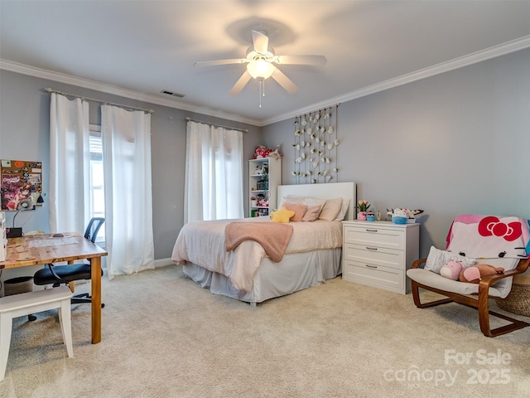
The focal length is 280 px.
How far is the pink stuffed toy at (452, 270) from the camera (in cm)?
248.0
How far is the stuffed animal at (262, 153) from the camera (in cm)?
539.8
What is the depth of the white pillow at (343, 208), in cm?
412.5
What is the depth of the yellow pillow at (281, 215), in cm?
391.2
